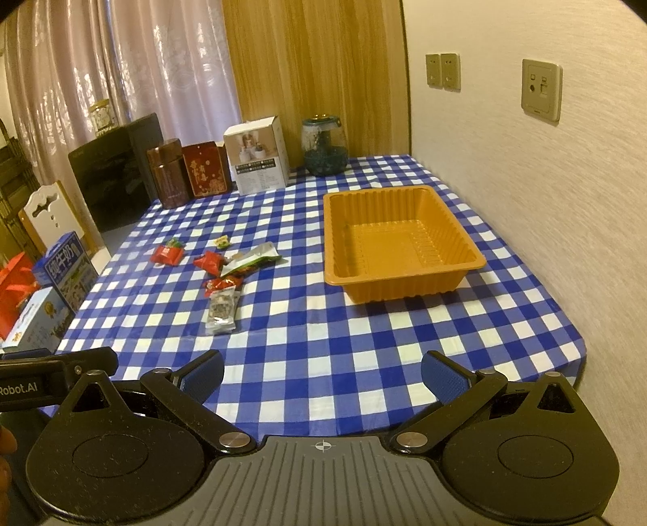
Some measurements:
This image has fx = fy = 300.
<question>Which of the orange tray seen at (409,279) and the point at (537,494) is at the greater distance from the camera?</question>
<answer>The orange tray seen at (409,279) is deeper.</answer>
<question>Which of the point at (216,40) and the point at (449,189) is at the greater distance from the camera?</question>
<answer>The point at (216,40) is deeper.</answer>
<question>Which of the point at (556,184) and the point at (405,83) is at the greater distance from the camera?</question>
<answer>The point at (405,83) is deeper.</answer>
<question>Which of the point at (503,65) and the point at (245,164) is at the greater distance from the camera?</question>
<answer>The point at (245,164) is deeper.</answer>
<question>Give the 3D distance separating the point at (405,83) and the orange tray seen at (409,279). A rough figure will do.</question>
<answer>Straight line: 715 mm.</answer>
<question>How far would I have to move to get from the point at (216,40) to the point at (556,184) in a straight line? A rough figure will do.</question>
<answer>About 1693 mm.</answer>
